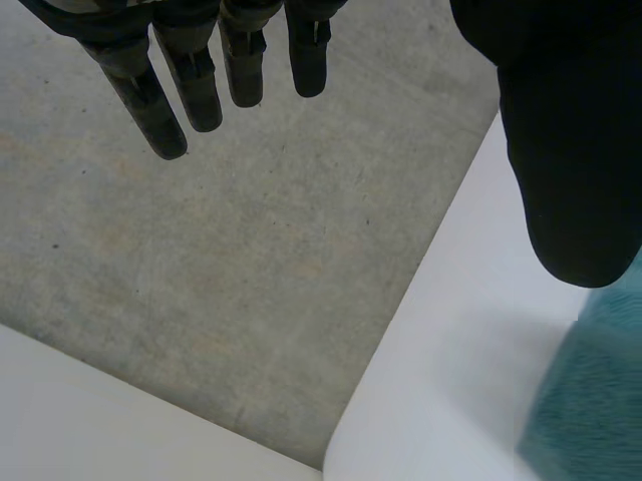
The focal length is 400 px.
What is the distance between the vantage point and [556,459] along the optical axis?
0.233 m

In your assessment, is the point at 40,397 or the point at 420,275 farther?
the point at 420,275

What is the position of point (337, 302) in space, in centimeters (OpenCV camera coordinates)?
(2.3, 8.6, 58.1)

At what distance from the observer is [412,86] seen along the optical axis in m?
0.588

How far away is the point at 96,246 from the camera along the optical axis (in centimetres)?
53.8

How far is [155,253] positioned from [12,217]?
0.629ft

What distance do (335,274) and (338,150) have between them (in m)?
0.181

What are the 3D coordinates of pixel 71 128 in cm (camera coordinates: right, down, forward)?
(-34.1, -15.7, 53.1)

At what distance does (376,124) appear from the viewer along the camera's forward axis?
0.583 meters

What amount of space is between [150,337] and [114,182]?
22.0 cm

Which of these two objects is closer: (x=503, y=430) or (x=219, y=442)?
(x=503, y=430)

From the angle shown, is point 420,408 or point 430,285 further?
point 430,285

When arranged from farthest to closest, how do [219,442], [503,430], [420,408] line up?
1. [219,442]
2. [420,408]
3. [503,430]

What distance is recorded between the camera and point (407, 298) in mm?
572

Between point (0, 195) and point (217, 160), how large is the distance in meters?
0.289

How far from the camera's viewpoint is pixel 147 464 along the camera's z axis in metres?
0.410

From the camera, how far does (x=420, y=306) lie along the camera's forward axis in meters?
0.521

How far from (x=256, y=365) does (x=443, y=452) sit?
309 millimetres

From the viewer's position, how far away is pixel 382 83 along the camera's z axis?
0.583 metres

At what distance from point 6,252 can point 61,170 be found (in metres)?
0.131

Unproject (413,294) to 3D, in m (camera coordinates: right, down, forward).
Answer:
(0.130, 0.072, 0.560)

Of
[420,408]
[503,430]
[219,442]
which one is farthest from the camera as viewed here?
[219,442]

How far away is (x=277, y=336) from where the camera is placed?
0.571 m
